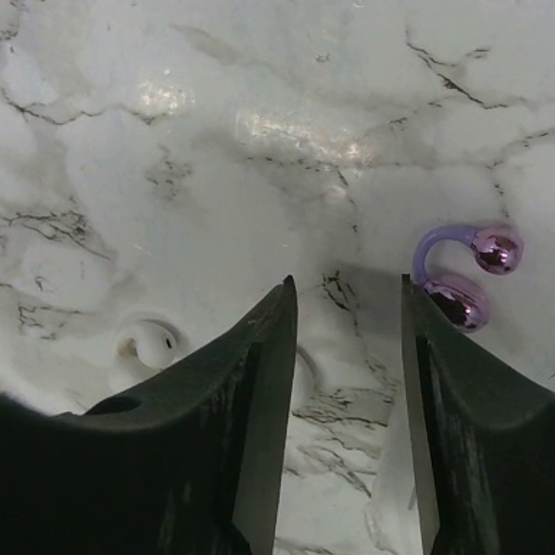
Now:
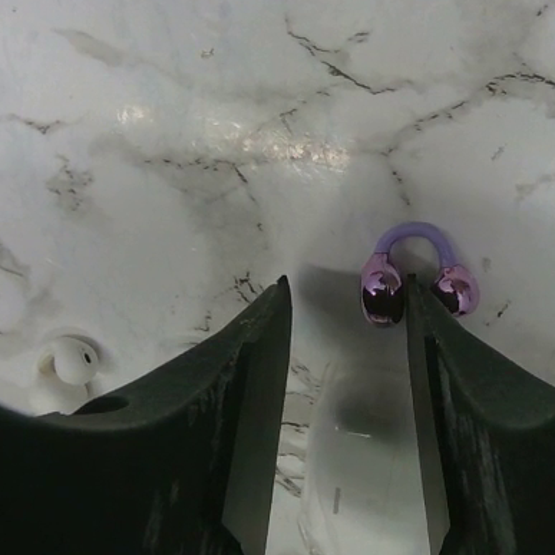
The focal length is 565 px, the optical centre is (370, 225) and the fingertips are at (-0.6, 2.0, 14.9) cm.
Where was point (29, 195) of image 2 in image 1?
[126, 183]
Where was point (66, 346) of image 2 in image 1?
[149, 330]
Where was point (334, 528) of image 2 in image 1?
[407, 524]
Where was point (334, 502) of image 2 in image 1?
[410, 498]
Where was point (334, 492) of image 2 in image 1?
[411, 488]
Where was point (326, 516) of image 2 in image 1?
[399, 512]
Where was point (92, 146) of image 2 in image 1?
[195, 140]
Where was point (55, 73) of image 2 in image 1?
[167, 67]
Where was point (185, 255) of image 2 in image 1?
[276, 251]
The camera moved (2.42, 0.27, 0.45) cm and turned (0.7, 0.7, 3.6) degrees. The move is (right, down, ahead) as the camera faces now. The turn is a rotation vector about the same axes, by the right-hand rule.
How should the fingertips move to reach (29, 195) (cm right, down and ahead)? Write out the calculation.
Match in image 1: (126, 183)
Lens distortion: small
With the camera's turn undone = (126, 183) rotated by (-0.7, -0.7, -3.6) degrees = (116, 205)
Parallax in x = 116 − 29 = 87 px
Pixels from centre = 116 − 370 = -254 px
Depth = (focal length × move right − pixels from centre × move ahead) ÷ parallax = (565 × 2.42 − (-254) × 0.45) ÷ 87 = (1367.3 − (-114.3)) ÷ 87 = 1481.6 ÷ 87 = 17.0 cm
Right of the camera = (x − centre x) × depth ÷ focal length = (29 − 370) × 17.0 ÷ 565 = -10.3 cm
Down from the camera = (y − centre y) × depth ÷ focal length = (195 − 225) × 17.0 ÷ 565 = -0.9 cm
Offset = (right, down, depth) − fingertips = (-10.3, -0.9, 17.0) − (-0.6, 2.0, 14.9) = (-9.7, -2.9, 2.1) cm
Would the fingertips close on that exact spot? no
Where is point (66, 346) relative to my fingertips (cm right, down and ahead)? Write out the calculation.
Match in image 1: (149, 330)
Lens distortion: small
With the camera's turn undone = (149, 330) rotated by (-0.7, -0.7, -3.6) degrees = (148, 352)
Parallax in x = 148 − 66 = 82 px
Pixels from centre = 148 − 370 = -222 px
Depth = (focal length × move right − pixels from centre × move ahead) ÷ parallax = (565 × 2.42 − (-222) × 0.45) ÷ 82 = (1367.3 − (-99.9)) ÷ 82 = 1467.2 ÷ 82 = 17.9 cm
Right of the camera = (x − centre x) × depth ÷ focal length = (66 − 370) × 17.9 ÷ 565 = -9.6 cm
Down from the camera = (y − centre y) × depth ÷ focal length = (346 − 225) × 17.9 ÷ 565 = 3.8 cm
Offset = (right, down, depth) − fingertips = (-9.6, 3.8, 17.9) − (-0.6, 2.0, 14.9) = (-9.0, 1.8, 3.0) cm
Would the fingertips close on that exact spot? no
